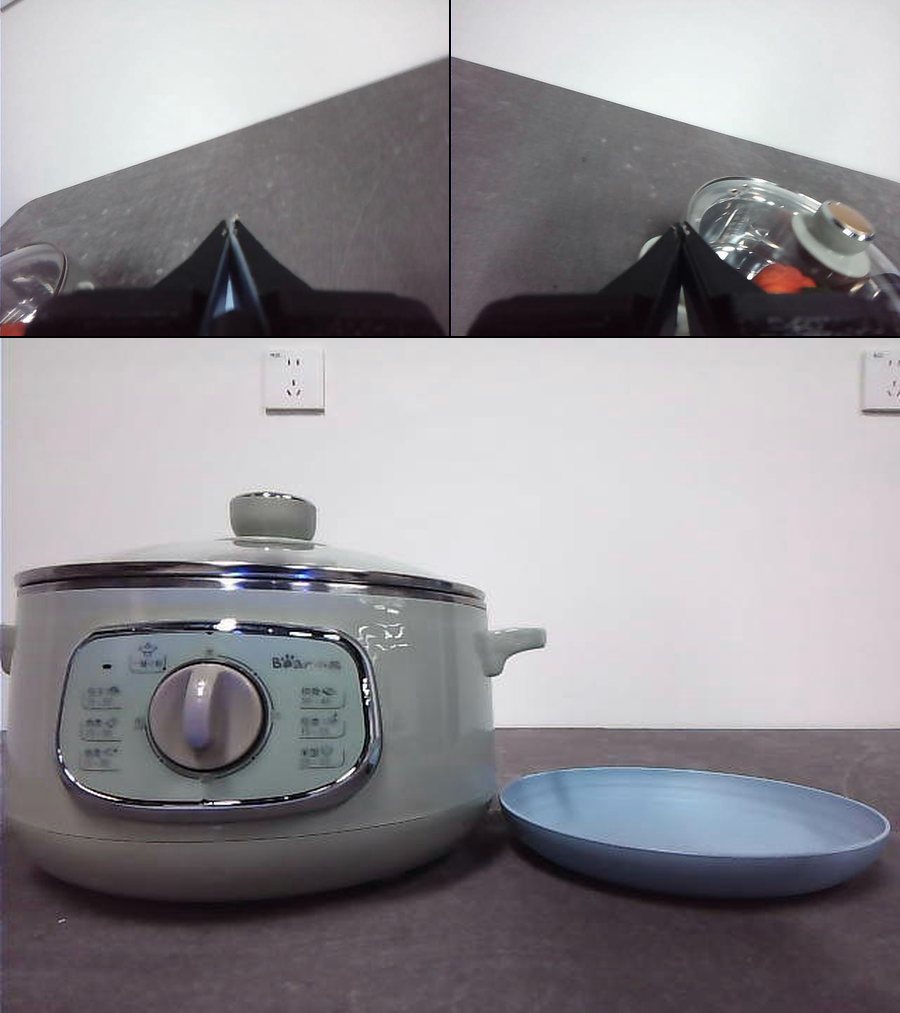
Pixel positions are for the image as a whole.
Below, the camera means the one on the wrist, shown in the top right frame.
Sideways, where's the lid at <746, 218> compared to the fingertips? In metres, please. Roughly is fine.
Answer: Right by 0.07m
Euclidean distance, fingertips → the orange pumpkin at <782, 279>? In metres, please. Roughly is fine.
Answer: About 0.20m
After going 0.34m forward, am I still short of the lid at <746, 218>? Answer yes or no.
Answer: No
